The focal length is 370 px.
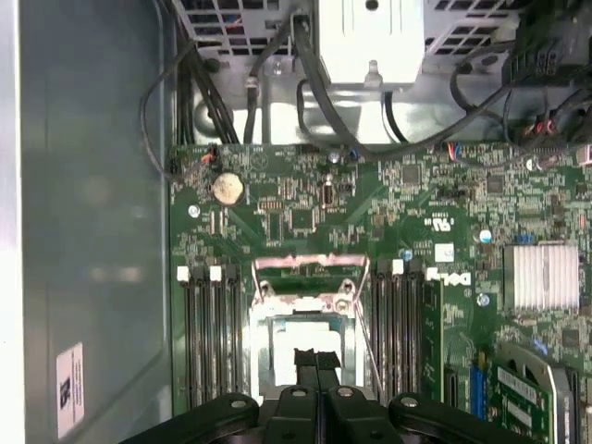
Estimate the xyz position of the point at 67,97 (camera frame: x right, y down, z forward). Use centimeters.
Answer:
(-8.5, -4.8, 13.5)

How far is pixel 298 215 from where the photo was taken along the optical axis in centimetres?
24.8

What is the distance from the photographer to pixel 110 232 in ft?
0.556

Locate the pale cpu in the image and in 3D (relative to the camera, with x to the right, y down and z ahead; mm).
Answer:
[294, 336], at (-1, 72, 241)

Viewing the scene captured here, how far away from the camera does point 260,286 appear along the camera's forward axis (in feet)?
0.811

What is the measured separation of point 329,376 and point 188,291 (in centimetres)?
13.9

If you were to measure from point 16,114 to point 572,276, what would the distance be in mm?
309

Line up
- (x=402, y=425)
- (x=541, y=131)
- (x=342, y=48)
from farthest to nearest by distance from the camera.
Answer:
(x=541, y=131) → (x=342, y=48) → (x=402, y=425)

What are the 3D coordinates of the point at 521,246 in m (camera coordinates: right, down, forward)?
(0.153, 0.014, 0.246)

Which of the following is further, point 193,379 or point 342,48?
point 193,379

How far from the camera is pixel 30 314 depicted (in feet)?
0.372

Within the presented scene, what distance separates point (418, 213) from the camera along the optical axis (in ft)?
0.820

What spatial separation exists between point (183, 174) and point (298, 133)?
0.085m

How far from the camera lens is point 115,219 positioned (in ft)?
0.571

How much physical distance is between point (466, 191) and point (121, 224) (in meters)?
0.217

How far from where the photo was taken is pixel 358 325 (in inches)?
9.76

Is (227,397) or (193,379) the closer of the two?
(227,397)

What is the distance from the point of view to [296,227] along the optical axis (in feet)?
0.815
